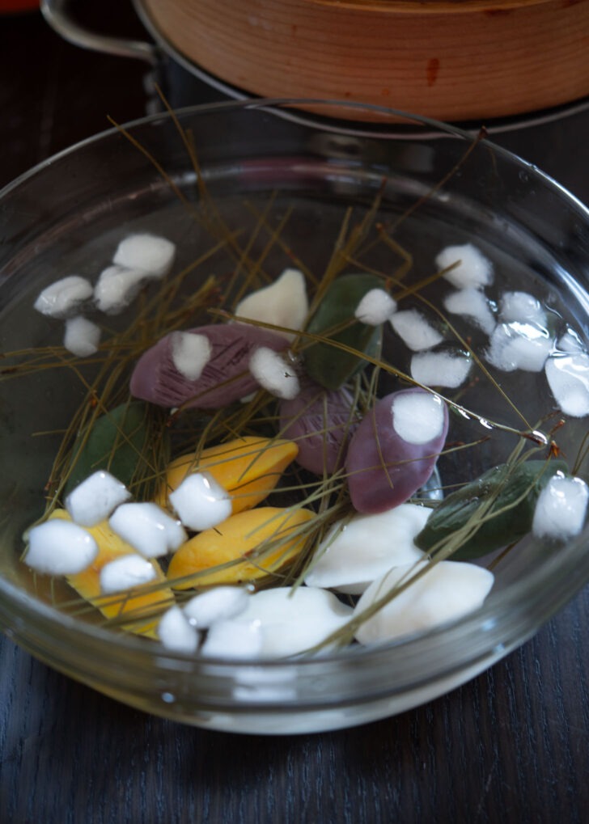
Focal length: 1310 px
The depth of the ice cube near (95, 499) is 52.9 centimetres.
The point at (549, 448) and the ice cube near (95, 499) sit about 18.9 centimetres from each other.
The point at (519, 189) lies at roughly 60.0 centimetres from the camera.
